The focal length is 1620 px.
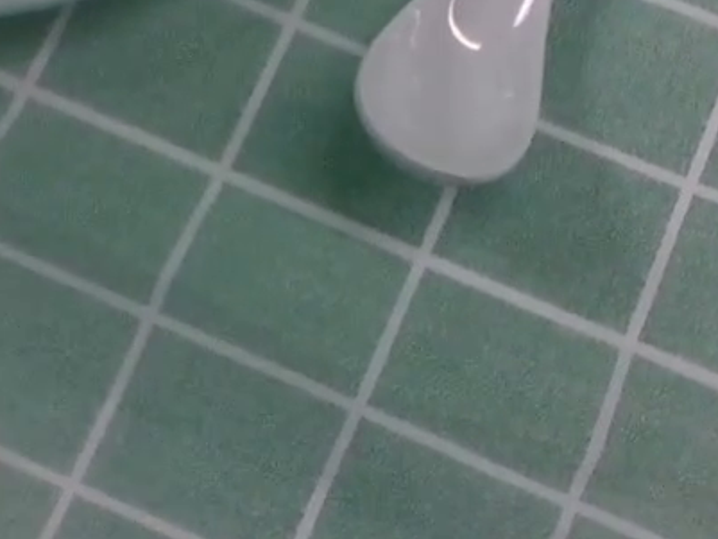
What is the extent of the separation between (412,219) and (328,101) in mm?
33

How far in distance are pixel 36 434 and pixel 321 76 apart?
101mm

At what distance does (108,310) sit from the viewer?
345 millimetres

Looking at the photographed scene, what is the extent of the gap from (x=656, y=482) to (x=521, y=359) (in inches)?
1.48

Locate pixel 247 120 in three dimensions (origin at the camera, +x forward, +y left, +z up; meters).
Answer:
(0.359, 0.025, 0.033)

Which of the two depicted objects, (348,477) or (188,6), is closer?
(348,477)

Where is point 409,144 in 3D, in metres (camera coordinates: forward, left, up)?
(0.340, -0.010, 0.026)

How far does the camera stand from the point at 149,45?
362mm

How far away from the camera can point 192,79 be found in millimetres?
361

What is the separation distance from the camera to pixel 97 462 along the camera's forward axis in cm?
33.6

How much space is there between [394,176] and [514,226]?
0.029 metres

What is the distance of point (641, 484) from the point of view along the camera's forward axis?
1.130ft

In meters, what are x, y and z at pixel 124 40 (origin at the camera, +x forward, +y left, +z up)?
(0.362, 0.053, 0.052)

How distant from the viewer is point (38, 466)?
33.5 centimetres

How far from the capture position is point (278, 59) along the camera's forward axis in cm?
36.4

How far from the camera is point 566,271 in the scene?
0.356 m

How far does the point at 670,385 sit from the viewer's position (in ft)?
1.151

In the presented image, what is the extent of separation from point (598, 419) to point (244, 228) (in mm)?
86

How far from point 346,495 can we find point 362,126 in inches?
3.24
